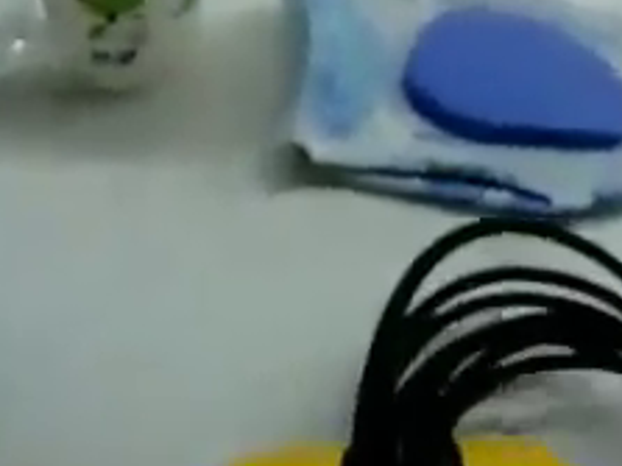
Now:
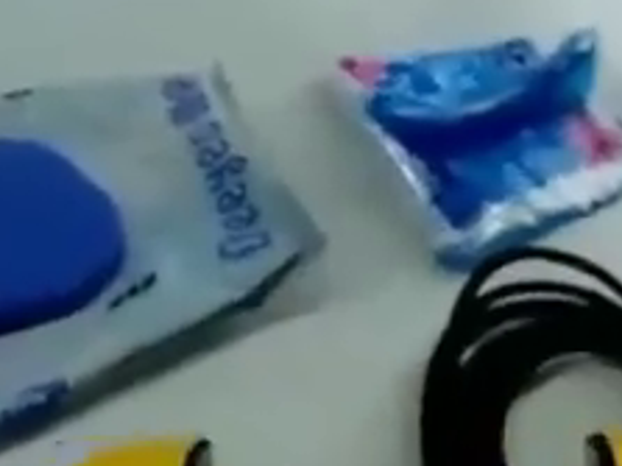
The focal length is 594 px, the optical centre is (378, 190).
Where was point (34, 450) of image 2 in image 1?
[596, 233]
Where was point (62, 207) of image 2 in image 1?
[596, 80]
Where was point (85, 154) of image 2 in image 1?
[597, 52]
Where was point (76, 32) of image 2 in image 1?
out of view
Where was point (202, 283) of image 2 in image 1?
out of view
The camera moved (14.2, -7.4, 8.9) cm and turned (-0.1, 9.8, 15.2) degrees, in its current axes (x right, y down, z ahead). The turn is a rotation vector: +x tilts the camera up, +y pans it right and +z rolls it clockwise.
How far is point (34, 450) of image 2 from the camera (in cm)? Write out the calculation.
Same point in image 1: (596, 233)
Lens distortion: too large to triangulate
Depth ≈ 13.3 cm
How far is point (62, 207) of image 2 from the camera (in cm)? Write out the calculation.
Same point in image 1: (596, 80)
Lens distortion: too large to triangulate
Depth ≈ 17.5 cm
